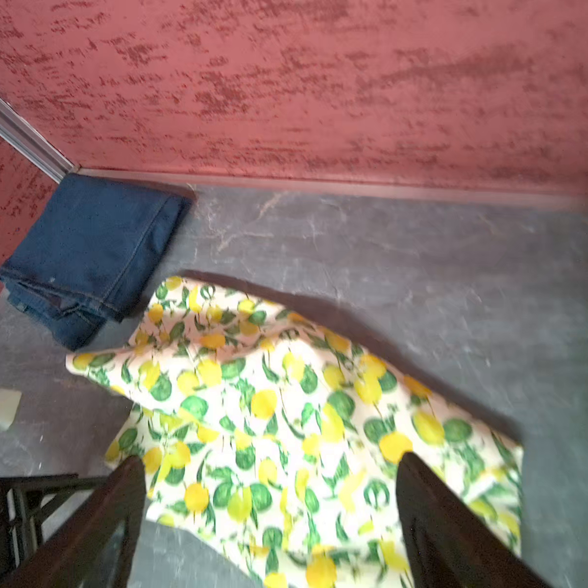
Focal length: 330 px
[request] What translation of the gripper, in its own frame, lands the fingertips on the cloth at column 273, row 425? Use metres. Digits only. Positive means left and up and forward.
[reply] [-0.009, -0.132, 0.135]
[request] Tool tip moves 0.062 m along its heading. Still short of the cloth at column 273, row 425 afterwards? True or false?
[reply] True
